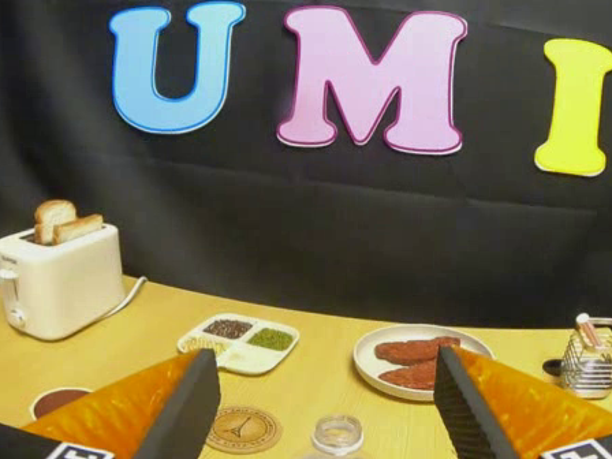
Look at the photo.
Does the white toaster at (56, 280) or the round brown coaster at (243, 429) sit farther from the camera? Answer in a sentence.
Answer: Comparing the round brown coaster at (243, 429) and the white toaster at (56, 280), the more distant object is the white toaster.
Along the viewing direction, how far away is the white divided dish at (241, 342) in millimeters? Answer in a sentence.
Answer: The white divided dish at (241, 342) appears at a camera distance of 641 millimetres.
what is distance between the white toaster at (56, 280) and the round brown coaster at (243, 429)
In millimeters, please. Answer in a sentence.
Answer: A string stretched from the white toaster at (56, 280) to the round brown coaster at (243, 429) would measure 359 millimetres.
